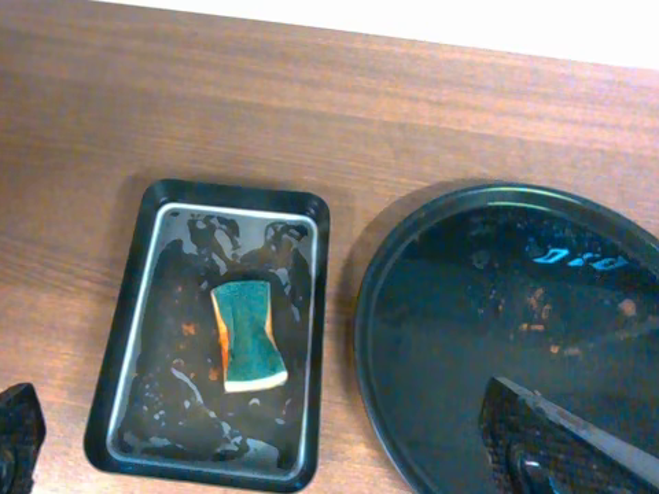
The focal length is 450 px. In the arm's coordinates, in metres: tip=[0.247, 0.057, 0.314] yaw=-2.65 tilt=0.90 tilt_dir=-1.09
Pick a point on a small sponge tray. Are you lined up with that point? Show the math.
Small sponge tray: at (264, 460)
Where the gripper would land if lowered straight down: (259, 446)
Gap right in the picture ≈ 0.005 m
Gap up in the picture ≈ -0.010 m
Picture right, in the arm's axes = (cos(yaw), sin(yaw)) = (cos(-2.65), sin(-2.65)) = (-0.882, -0.472)
Picture up, in the arm's axes = (-sin(yaw), cos(yaw)) = (0.472, -0.882)
Move = gap right · picture right + gap up · picture up = 0.005 · (-0.882, -0.472) + (-0.010) · (0.472, -0.882) = (-0.009, 0.006) m
Goal = tip + move = (0.247, 0.057) + (-0.009, 0.006) = (0.238, 0.063) m
Distance to move = √((-0.009)² + 0.006²) = 0.011 m
Lined up (within 0.02 m)? 0.011 < 0.02, so yes
